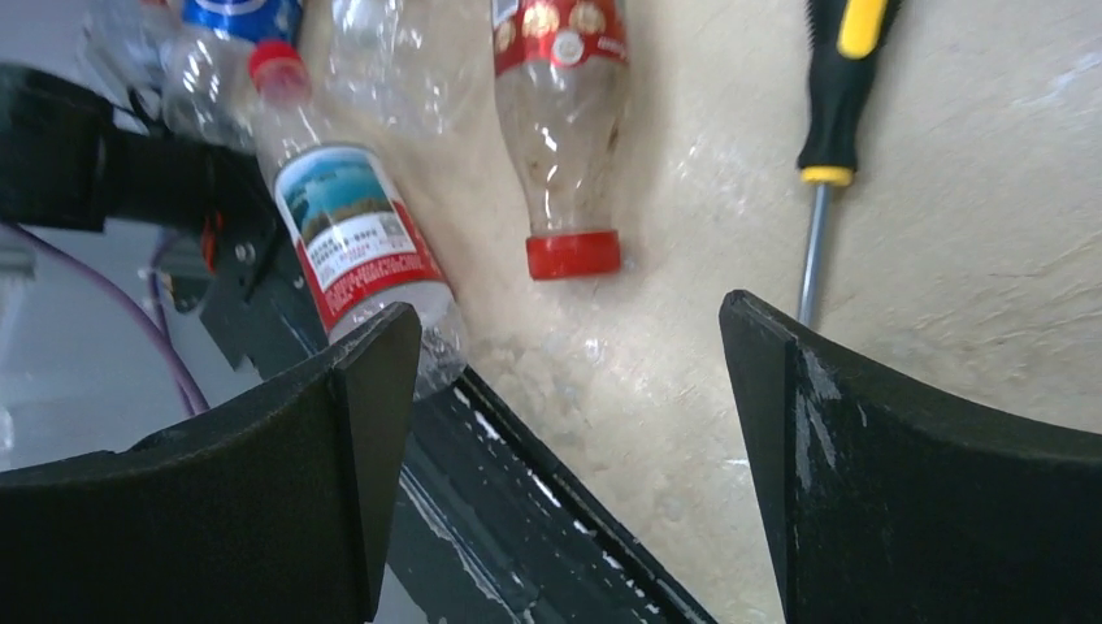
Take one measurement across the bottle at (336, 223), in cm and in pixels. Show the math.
Actual span ≈ 6.2 cm
Edge pixels: (295, 246), (396, 192)
Span in the image = √((396 - 295)² + (246 - 192)²) = 115 px
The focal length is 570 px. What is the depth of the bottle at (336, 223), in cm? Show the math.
Depth = focal length · actual span / span in the image = 570 · 6.2 / 115 = 30.7 cm
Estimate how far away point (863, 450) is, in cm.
7.8
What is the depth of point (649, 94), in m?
0.301
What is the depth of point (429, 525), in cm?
30.0
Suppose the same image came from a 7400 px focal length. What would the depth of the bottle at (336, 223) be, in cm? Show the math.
Depth = focal length · actual span / span in the image = 7400 · 6.2 / 115 = 399.0 cm
